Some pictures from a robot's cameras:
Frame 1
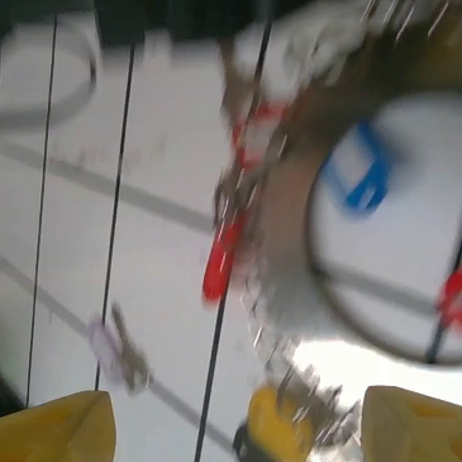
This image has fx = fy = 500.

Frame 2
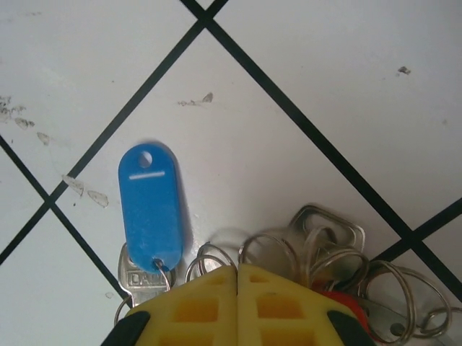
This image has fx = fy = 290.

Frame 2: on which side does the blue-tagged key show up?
Left.

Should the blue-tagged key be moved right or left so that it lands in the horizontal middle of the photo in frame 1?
Left.

